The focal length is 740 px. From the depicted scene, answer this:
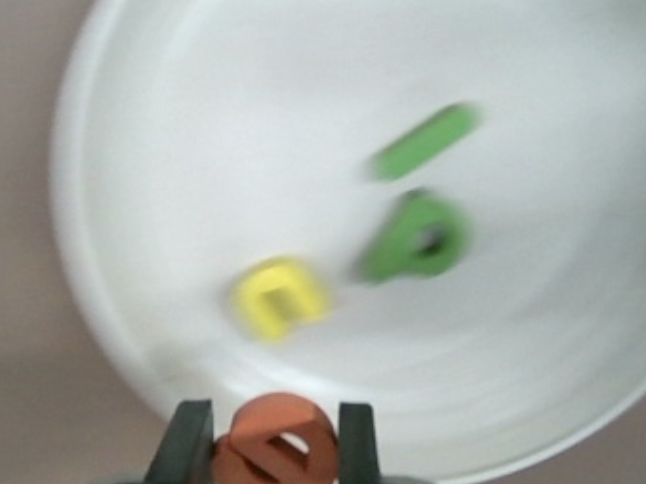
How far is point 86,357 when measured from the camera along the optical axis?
0.25 metres

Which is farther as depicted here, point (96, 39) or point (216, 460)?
point (96, 39)

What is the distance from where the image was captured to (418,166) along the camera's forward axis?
22.3 cm

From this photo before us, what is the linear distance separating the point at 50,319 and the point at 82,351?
0.01 metres

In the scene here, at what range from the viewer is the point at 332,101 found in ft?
0.71

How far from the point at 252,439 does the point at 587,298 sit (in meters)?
0.14

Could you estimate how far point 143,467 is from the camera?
262 mm

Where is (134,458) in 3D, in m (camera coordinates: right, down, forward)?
(-0.065, 0.074, 0.261)

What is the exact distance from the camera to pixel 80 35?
209 millimetres

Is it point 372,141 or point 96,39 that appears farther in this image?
point 372,141

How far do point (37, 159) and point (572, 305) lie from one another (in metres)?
0.18

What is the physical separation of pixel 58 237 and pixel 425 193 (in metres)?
0.12

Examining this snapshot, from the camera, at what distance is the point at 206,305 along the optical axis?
233mm

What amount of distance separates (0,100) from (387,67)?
114 mm

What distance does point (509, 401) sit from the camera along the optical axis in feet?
0.83

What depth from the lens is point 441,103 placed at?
219 millimetres

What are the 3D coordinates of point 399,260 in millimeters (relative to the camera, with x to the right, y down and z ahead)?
(23, 5, 229)

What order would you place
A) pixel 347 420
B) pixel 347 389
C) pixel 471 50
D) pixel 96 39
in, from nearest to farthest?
1. pixel 347 420
2. pixel 96 39
3. pixel 471 50
4. pixel 347 389

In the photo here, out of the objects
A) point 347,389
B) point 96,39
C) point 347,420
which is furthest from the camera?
point 347,389

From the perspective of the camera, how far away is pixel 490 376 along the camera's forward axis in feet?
0.83

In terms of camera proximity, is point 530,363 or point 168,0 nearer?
point 168,0

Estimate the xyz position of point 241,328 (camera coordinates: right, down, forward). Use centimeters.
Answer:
(-2.6, 2.7, 23.8)

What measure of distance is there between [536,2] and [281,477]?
5.84 inches
